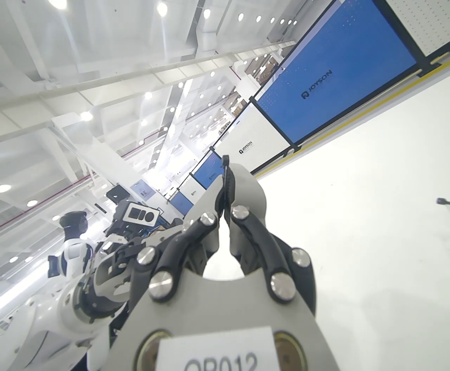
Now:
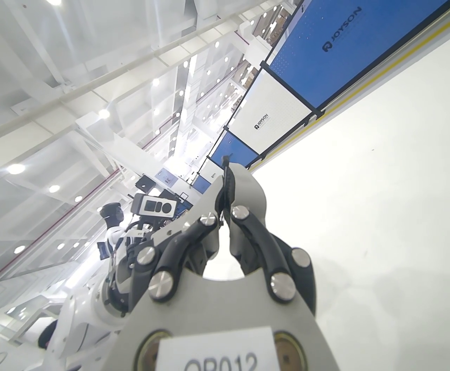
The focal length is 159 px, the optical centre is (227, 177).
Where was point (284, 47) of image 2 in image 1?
[270, 88]
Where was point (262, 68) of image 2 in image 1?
[250, 102]
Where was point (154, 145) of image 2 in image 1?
[135, 155]
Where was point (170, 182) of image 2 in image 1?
[146, 195]
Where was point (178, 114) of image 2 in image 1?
[165, 128]
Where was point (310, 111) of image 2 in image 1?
[288, 144]
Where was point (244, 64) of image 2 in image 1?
[235, 95]
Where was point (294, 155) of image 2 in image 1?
[273, 181]
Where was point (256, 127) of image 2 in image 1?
[240, 151]
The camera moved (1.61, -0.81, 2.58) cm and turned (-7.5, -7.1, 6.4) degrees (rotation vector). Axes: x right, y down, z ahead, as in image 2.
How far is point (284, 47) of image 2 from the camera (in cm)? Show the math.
Same point in image 1: (270, 88)
Lens distortion: small
Corrected for the turn = (270, 88) rotated by (7.5, 7.1, -6.4) degrees = (284, 48)
Parallax in y = 48 - 47 = 1 px, too small to triangulate
Depth by eye ≈ 192.3 cm
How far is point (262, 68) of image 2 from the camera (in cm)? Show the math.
Same point in image 1: (250, 102)
Lens distortion: small
Corrected for the turn = (250, 102) rotated by (7.5, 7.1, -6.4) degrees = (262, 69)
Parallax in y = 69 - 68 = 1 px, too small to triangulate
Depth by eye ≈ 219.0 cm
